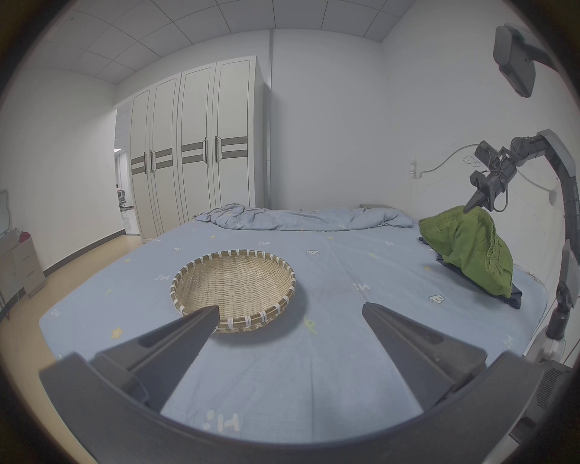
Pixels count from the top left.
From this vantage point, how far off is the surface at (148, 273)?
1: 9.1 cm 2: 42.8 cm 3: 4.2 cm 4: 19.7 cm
2
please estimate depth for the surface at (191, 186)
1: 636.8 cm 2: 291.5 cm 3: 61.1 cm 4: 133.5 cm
4
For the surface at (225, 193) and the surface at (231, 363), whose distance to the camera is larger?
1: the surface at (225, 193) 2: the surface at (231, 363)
1
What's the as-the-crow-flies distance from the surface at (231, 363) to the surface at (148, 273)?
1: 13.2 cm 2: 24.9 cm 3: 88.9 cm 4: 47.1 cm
4
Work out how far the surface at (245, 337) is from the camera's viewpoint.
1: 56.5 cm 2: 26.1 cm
2
